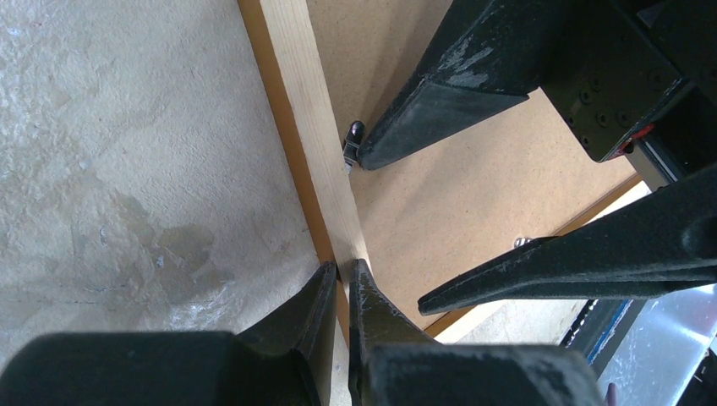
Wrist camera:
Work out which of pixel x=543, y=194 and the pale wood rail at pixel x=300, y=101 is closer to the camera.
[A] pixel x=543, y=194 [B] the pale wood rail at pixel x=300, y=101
[B]
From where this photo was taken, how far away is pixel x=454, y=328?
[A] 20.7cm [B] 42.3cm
[A]
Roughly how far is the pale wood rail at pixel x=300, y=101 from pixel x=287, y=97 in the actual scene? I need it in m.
0.004m
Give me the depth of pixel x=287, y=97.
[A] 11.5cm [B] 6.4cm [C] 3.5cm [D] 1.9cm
[A]
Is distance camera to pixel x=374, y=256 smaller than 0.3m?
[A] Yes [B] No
[A]
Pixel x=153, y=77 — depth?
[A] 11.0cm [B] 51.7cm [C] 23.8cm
[A]
